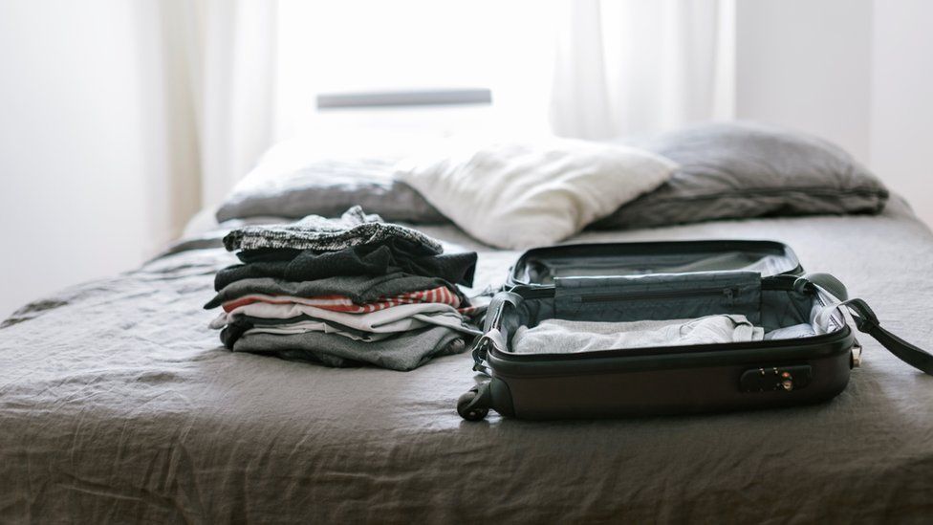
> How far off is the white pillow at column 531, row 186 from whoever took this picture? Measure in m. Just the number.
3.191
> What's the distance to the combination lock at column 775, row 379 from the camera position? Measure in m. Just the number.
1.952
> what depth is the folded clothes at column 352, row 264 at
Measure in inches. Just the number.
88.2
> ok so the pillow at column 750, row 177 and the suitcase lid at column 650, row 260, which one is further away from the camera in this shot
pillow
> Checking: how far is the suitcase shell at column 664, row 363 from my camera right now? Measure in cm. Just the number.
194.5
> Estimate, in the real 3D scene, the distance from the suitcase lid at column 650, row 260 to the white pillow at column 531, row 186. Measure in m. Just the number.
0.600
